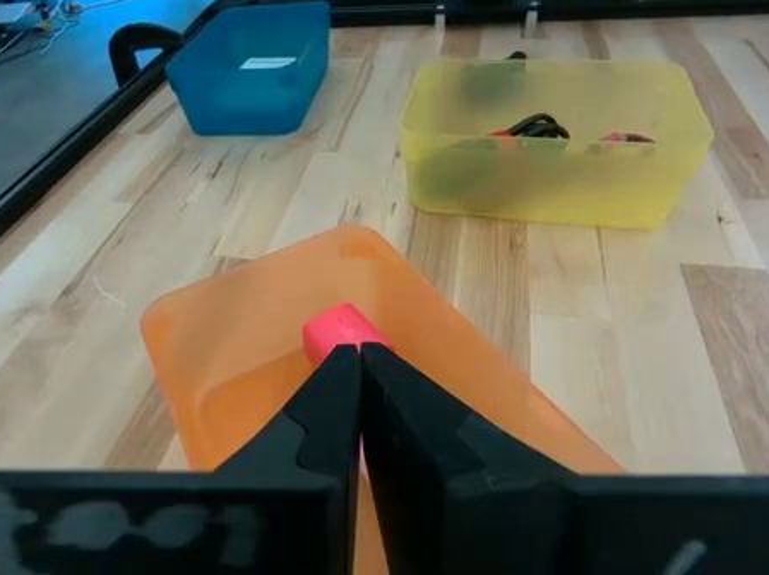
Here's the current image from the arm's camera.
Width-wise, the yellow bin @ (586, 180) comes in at 0.179m.
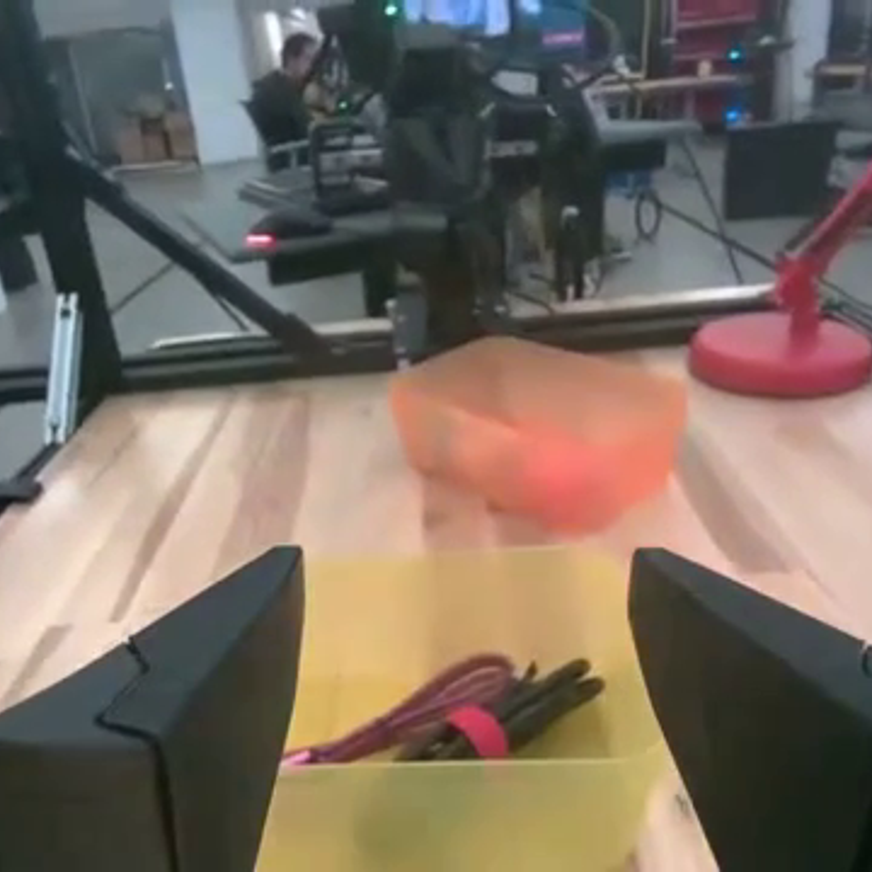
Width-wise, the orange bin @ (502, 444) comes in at 0.199m.
